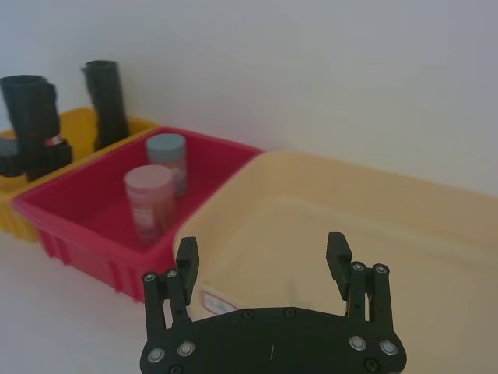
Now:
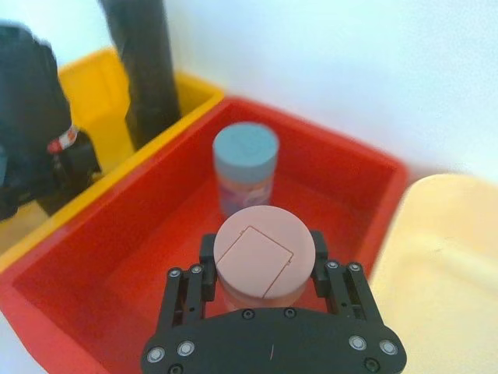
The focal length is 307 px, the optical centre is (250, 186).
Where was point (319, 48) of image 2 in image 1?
[205, 91]
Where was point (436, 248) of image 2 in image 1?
[291, 201]
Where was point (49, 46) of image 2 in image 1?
[55, 86]
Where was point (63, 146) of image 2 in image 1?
[53, 144]
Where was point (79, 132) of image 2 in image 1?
[64, 140]
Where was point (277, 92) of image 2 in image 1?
[189, 120]
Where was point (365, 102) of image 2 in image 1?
[234, 118]
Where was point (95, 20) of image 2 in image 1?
[74, 91]
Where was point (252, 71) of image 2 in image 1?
[173, 110]
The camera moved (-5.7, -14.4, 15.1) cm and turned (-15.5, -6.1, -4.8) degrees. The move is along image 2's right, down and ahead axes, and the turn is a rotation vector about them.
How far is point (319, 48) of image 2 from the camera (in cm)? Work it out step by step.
In image 1: (205, 91)
Lens distortion: small
Corrected for the turn = (205, 91) rotated by (15.5, 6.1, 4.8) degrees = (247, -12)
Disparity in x = 247 − 319 = -72 px
Pixels from centre = 247 − 250 = -3 px
Depth = (focal length × move right − pixels from centre × move ahead) ÷ disparity = (307 × (-5.7) − (-3) × 15.1) ÷ (-72) = (-1749.9 − (-45.3)) ÷ (-72) = -1704.6 ÷ (-72) = 23.7 cm
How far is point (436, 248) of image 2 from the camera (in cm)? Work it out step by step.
In image 1: (291, 201)
Lens distortion: small
Corrected for the turn = (291, 201) rotated by (15.5, 6.1, 4.8) degrees = (328, 121)
Disparity in y = 121 − 248 = -127 px
Pixels from centre = 121 − 186 = -65 px
Depth = (focal length × move down − pixels from centre × move ahead) ÷ disparity = (307 × (-14.4) − (-65) × 15.1) ÷ (-127) = (-4420.8 − (-981.5)) ÷ (-127) = -3439.3 ÷ (-127) = 27.1 cm
